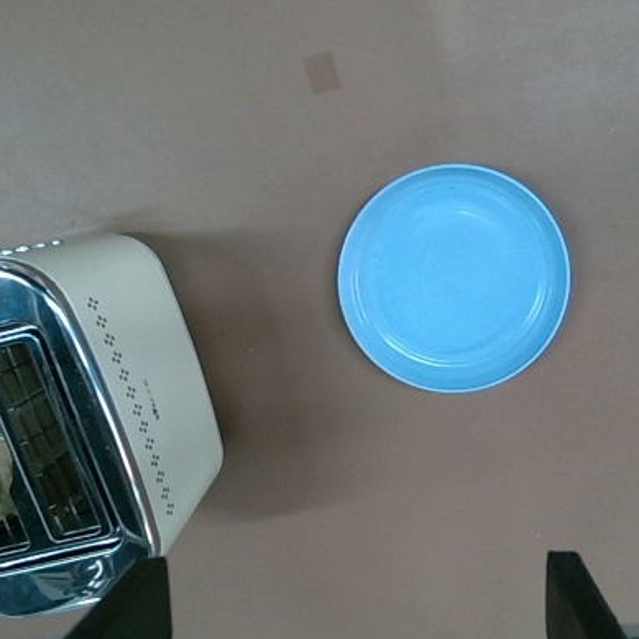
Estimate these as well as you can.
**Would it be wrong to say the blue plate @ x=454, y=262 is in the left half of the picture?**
Yes.

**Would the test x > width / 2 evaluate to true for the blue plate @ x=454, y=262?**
Yes.

